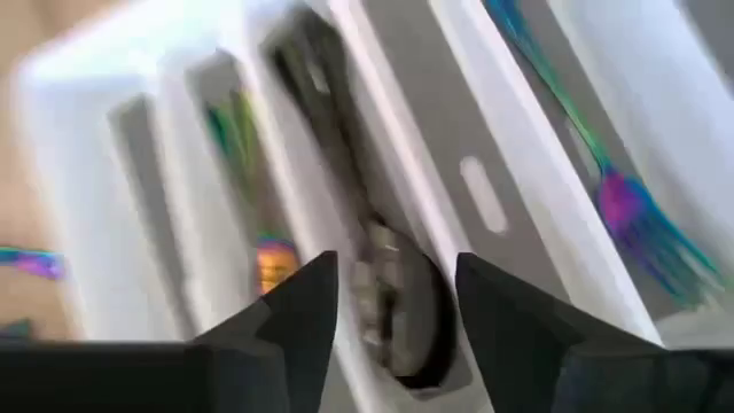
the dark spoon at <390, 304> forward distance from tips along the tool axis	54 millimeters
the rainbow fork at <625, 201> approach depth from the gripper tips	67 millimeters
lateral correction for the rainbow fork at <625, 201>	right
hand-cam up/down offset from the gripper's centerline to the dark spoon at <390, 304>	51 millimeters down
